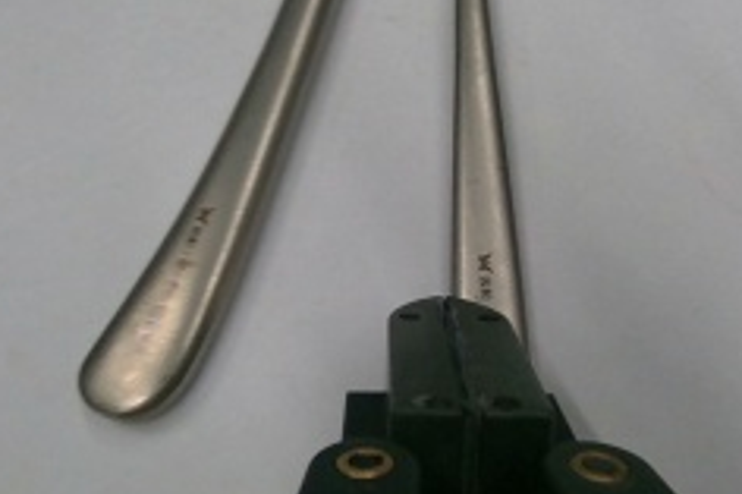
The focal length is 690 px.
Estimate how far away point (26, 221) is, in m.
0.130
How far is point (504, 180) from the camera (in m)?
0.123
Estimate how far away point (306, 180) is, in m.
0.127
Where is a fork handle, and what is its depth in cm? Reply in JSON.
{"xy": [482, 162], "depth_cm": 12.4}
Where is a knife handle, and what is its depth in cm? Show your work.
Position in the image: (212, 221)
Endpoints: (113, 418), (329, 5)
Size in pixels = sqrt((329 - 113)^2 + (418 - 5)^2) = 466 px
Physical size ≈ 8.9 cm
Depth = focal length * physical size / size in pixels = 690 * 8.9 / 466 = 13.2 cm
